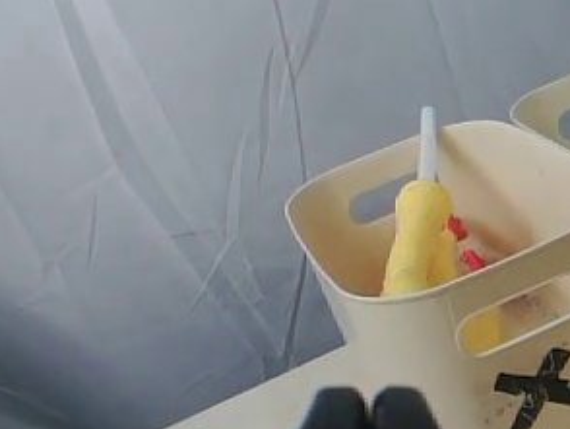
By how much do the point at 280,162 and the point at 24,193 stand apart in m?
0.22

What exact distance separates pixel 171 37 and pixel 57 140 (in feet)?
0.43

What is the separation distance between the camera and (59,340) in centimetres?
92.1

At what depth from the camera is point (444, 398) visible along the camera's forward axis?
53.4cm

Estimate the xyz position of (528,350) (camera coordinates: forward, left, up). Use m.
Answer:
(0.528, -0.137, -0.076)

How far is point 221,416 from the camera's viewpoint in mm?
745

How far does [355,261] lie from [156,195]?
217mm

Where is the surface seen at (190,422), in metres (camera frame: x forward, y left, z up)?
(0.752, 0.072, -0.161)

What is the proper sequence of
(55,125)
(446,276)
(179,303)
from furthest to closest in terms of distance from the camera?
(179,303) > (55,125) > (446,276)

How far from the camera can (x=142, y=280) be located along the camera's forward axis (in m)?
0.90

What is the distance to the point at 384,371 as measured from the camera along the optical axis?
550 mm

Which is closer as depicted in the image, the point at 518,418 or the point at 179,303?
the point at 518,418

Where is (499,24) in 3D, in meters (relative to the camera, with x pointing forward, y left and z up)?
(0.871, -0.199, 0.176)

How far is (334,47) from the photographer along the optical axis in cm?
84.4

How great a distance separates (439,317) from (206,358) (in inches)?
18.33

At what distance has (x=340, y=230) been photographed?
0.73 meters

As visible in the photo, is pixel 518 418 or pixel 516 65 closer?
pixel 518 418

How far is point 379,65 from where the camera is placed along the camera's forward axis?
0.86 metres

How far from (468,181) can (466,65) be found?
181 mm

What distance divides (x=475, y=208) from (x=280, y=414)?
21.9 centimetres

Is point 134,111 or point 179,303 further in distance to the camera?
point 179,303

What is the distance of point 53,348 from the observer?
3.041 ft

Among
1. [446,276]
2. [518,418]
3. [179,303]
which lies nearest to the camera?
[518,418]
